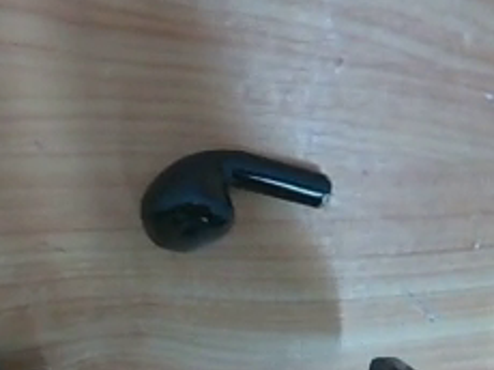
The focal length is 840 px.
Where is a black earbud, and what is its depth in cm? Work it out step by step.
Pixel: (185, 209)
Edge pixels: (143, 218), (298, 166)
Size in pixels = √((298 - 143)² + (218 - 166)²) = 163 px
Real size ≈ 2.8 cm
Depth = focal length × real size / size in pixels = 840 × 2.8 / 163 = 14.4 cm
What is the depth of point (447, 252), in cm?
15.9
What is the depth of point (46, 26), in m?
0.13
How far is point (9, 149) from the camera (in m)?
0.14
